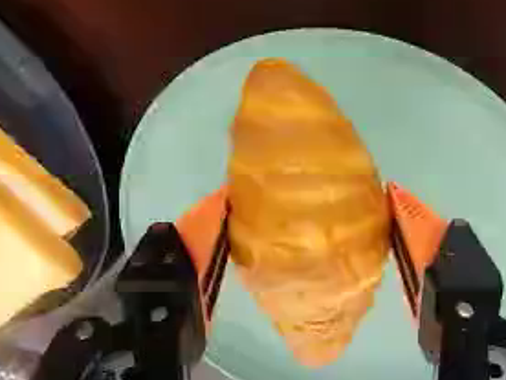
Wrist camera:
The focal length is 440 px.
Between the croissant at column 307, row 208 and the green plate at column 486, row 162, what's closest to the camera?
The croissant
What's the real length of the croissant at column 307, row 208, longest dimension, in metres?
0.121 m
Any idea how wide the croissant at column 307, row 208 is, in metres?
0.061 m
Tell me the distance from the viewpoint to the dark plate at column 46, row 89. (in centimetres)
25.4 cm
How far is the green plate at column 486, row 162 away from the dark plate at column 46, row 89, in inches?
9.7 in
